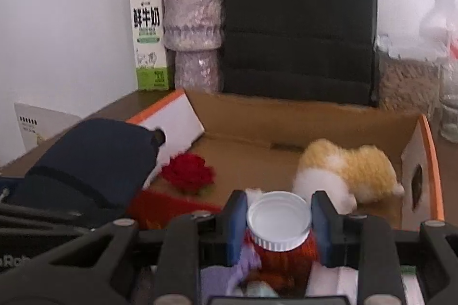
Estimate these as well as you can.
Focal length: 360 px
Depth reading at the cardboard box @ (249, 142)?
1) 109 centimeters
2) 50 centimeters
2)

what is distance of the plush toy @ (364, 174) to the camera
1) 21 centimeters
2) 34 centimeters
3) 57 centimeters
2)

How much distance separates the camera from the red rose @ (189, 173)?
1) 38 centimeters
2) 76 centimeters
1)

